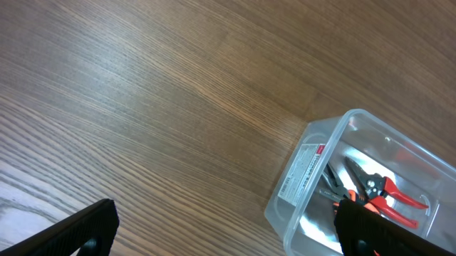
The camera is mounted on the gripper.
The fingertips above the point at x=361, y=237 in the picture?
yes

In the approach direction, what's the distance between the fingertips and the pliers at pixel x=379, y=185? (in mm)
approximately 215 mm

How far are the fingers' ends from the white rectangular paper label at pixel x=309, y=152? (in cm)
approximately 22.0 cm

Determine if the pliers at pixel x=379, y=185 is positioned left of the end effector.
no

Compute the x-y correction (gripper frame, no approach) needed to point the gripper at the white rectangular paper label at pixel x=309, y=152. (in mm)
right 102 mm, down 82 mm

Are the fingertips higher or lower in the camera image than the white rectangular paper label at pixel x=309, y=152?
lower

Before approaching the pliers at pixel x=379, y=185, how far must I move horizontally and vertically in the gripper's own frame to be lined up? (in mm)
right 239 mm, down 168 mm

